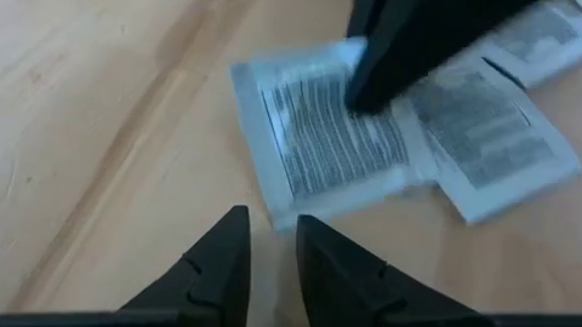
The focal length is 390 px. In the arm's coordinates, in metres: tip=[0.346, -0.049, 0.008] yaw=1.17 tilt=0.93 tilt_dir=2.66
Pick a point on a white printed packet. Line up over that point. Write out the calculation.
White printed packet: pixel (542, 44)
Spot straight below the gripper: (269, 239)
Error right in the picture ≈ 0.116 m
Error up in the picture ≈ 0.084 m
Picture right, in the arm's axes = (cos(yaw), sin(yaw)) = (cos(1.17), sin(1.17)) = (0.390, 0.921)
Picture up, in the arm's axes = (-sin(yaw), cos(yaw)) = (-0.921, 0.390)
Move = error right × picture right + error up × picture up = 0.116 × (0.390, 0.921) + 0.084 × (-0.921, 0.390) = (-0.032, 0.140) m
New position = tip + move = (0.346, -0.049) + (-0.032, 0.140) = (0.314, 0.091) m
Distance to move = √((-0.032)² + 0.140²) = 0.144 m
Lined up to begin with (within 0.02 m)? 0.144 ≥ 0.02, so no
